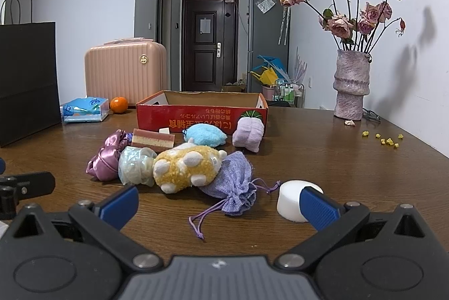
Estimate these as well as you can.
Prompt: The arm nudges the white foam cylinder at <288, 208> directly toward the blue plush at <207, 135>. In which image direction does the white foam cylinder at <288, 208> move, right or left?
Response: left

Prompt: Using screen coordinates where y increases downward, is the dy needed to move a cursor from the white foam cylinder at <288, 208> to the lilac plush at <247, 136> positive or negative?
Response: negative

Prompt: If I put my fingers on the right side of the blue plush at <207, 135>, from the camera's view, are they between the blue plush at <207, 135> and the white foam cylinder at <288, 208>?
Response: yes

